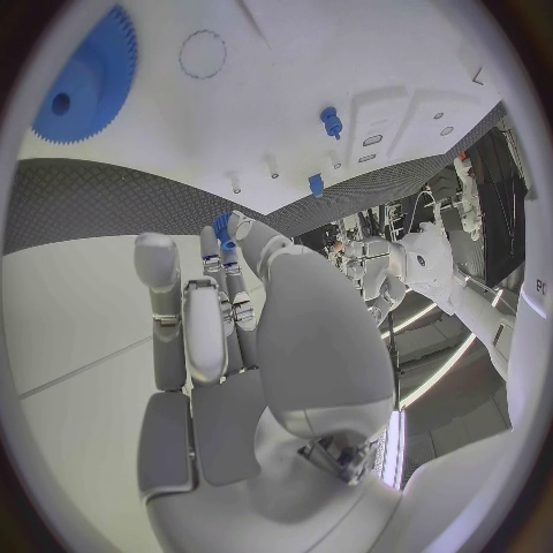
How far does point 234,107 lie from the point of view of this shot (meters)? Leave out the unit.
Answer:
0.077
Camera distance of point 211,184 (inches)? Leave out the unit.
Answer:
6.1
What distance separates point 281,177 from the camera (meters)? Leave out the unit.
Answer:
0.188
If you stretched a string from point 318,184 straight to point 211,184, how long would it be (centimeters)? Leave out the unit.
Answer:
14.2
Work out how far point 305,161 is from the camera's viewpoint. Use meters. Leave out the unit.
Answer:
0.164
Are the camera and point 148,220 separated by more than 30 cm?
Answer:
No
